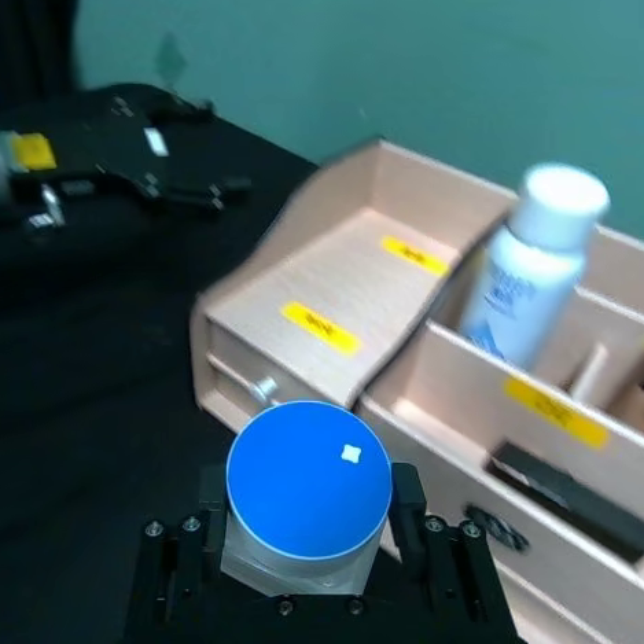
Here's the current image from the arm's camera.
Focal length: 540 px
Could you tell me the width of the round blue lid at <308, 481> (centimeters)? 5cm
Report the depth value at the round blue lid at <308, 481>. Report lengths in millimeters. 151mm
